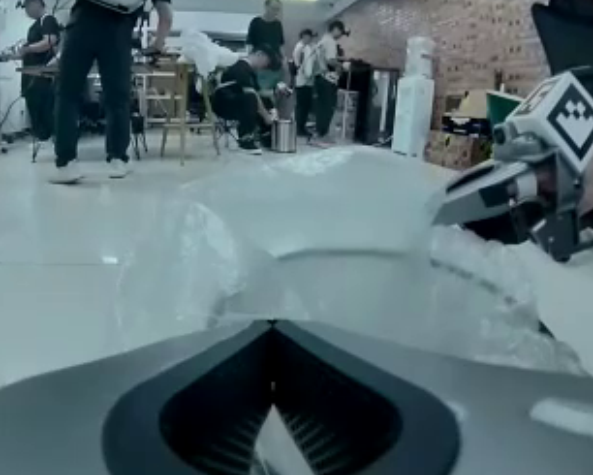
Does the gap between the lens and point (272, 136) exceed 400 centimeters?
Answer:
nope
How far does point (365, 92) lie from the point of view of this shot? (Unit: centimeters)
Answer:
373.5 centimeters
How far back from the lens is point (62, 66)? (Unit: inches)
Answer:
41.4 inches
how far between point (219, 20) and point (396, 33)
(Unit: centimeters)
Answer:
300.4 centimeters
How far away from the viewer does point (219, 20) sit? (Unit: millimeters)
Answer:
4054 millimeters
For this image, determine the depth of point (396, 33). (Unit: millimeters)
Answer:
3231 millimeters
